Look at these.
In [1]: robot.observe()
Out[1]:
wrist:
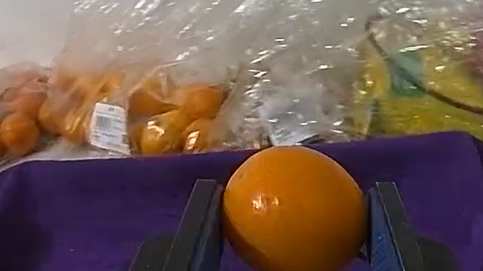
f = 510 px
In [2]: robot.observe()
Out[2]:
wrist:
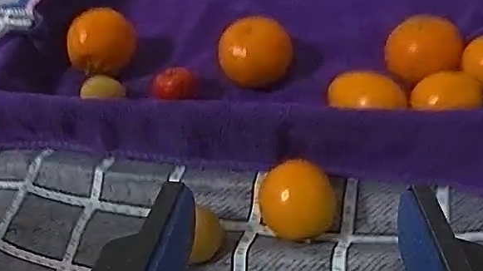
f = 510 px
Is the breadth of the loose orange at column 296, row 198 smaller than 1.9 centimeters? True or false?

false

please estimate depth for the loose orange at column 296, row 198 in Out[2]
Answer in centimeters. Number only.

20.5

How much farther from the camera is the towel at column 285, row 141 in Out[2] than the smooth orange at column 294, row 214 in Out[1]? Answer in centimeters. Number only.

12.9

